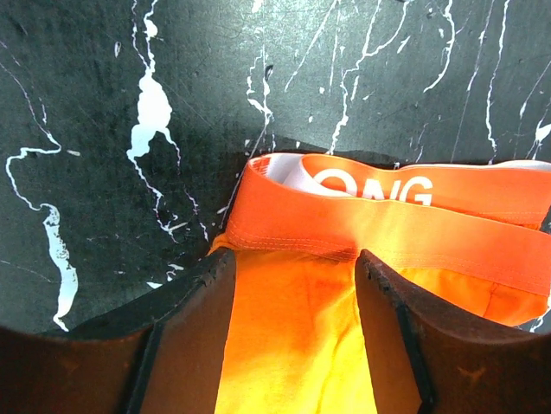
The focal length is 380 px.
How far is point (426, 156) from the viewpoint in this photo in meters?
0.160

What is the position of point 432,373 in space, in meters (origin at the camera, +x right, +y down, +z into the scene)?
(0.027, 0.029, 0.063)

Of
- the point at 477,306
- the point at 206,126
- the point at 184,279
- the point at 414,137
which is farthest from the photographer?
the point at 477,306

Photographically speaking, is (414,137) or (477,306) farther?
(477,306)

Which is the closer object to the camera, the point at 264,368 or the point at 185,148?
the point at 185,148

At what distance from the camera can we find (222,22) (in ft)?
0.398

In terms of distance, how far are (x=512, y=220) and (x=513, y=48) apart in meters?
0.077

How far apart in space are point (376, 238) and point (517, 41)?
0.329 ft

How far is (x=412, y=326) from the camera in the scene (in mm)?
75

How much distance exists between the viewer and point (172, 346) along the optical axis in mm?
78

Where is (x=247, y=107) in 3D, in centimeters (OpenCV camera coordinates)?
(-1.0, -3.5, 13.4)

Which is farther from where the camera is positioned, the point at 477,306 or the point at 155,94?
the point at 477,306

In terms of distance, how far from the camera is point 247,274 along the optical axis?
0.503 ft

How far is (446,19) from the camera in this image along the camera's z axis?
0.137m

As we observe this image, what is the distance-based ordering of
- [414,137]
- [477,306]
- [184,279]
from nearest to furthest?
1. [184,279]
2. [414,137]
3. [477,306]

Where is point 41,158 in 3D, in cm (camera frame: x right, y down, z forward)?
(-7.6, -1.6, 12.6)

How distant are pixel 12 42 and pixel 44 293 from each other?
88 mm

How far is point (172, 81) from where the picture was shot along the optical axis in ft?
0.412

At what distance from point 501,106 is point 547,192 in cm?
4.8

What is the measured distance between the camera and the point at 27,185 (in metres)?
0.129

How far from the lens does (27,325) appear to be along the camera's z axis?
5.89 inches

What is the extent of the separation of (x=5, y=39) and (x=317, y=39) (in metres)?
0.094

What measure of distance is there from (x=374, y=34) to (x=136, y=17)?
0.263 ft
